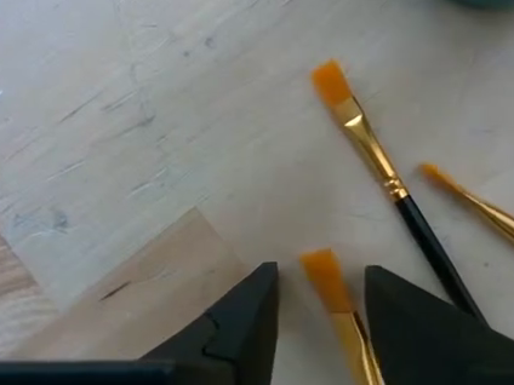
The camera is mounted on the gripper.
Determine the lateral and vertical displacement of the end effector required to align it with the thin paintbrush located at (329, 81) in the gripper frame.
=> To line the gripper up with the thin paintbrush located at (329, 81) in its own frame, it should move 0.1 in to the right and 2.1 in up.
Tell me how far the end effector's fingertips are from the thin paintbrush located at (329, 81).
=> About 2.2 in from the thin paintbrush located at (329, 81).
